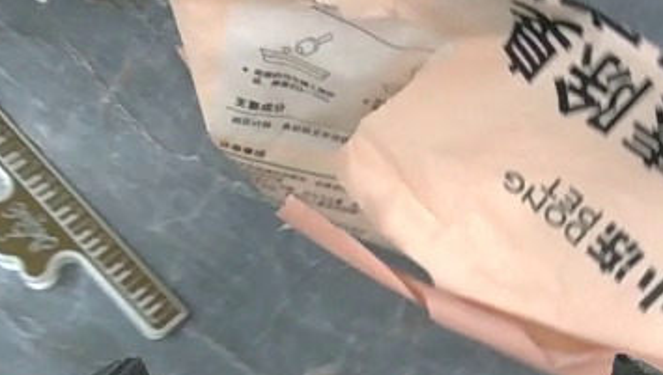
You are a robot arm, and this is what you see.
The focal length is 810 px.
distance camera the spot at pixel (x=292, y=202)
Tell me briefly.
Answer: Approximately 0.267 metres.
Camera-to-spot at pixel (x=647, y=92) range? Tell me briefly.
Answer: Around 0.224 metres.
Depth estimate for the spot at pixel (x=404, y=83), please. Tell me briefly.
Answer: The spot at pixel (x=404, y=83) sits about 0.282 metres away.
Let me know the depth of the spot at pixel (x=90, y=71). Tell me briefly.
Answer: Roughly 0.398 metres from the viewpoint.
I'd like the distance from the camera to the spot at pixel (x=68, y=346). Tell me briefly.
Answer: 0.377 metres.
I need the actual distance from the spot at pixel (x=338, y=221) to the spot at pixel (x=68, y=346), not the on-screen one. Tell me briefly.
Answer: The distance is about 0.145 metres.
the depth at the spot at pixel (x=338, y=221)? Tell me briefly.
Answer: That's 0.337 metres.
